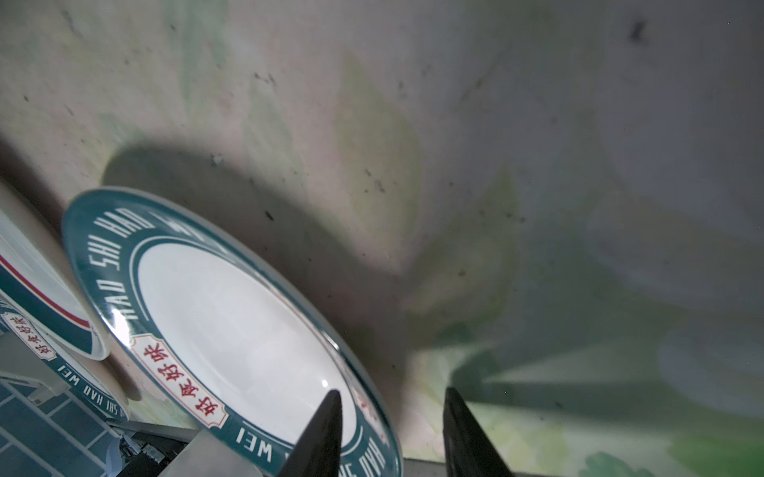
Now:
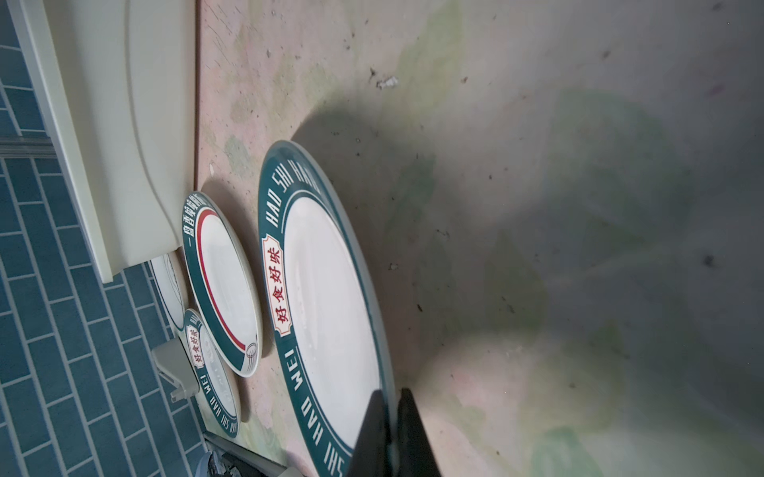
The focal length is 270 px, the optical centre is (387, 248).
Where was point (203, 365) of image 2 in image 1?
[56, 355]
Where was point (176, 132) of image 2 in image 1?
out of view
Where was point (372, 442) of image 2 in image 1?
on the gripper
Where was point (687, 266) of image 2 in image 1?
[607, 53]
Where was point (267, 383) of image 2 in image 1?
hidden
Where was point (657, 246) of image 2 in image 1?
[568, 23]
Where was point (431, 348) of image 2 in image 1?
[294, 269]
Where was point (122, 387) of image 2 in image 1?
out of view
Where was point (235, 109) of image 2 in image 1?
out of view
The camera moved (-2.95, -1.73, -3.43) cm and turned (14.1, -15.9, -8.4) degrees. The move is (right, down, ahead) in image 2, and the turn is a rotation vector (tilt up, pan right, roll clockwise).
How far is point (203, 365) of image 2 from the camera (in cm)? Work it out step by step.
In image 1: (56, 355)
Lens distortion: small, but non-square pixels can throw off triangulation
Depth by eye ~ 43.5 cm
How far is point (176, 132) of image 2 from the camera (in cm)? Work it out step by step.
In image 1: out of view, so can't triangulate
Depth by eye ~ 24.2 cm
